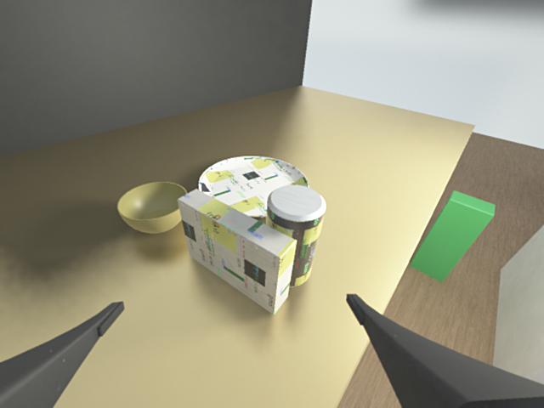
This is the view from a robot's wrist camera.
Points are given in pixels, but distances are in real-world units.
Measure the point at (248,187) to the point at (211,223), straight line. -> 23.1 cm
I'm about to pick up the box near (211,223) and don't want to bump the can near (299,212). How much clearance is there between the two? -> 0.4 cm
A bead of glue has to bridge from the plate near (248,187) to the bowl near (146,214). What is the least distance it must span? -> 3.4 cm
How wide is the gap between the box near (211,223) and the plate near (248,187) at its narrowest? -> 6.3 cm
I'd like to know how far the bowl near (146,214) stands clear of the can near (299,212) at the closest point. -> 14.0 cm
